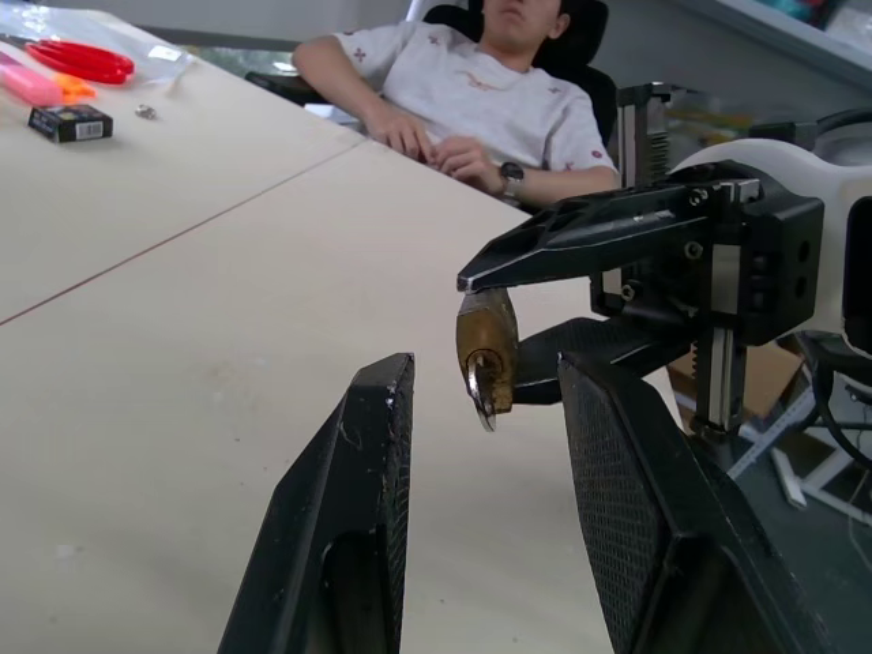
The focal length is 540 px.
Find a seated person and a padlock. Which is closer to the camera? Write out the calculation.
Seated person: at (469, 94), depth: about 97.4 cm
Padlock: at (487, 349), depth: about 11.4 cm
Depths: 11.4 < 97.4
Closer: padlock
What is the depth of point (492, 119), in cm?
96.0
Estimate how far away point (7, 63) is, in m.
0.44
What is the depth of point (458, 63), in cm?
99.4
